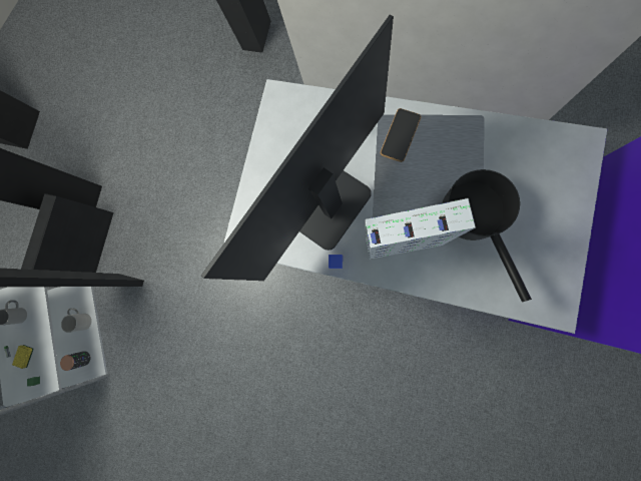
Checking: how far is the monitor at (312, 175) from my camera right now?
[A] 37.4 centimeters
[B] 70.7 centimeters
[B]
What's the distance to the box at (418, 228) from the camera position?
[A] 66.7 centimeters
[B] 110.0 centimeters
[A]
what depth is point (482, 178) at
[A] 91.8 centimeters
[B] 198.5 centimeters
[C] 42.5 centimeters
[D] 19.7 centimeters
[A]
